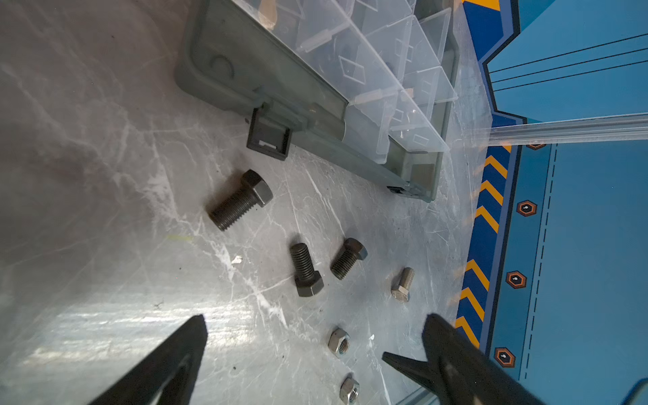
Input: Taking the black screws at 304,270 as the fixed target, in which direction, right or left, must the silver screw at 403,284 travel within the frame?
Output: left
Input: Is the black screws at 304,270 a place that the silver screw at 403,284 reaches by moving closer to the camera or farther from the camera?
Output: closer
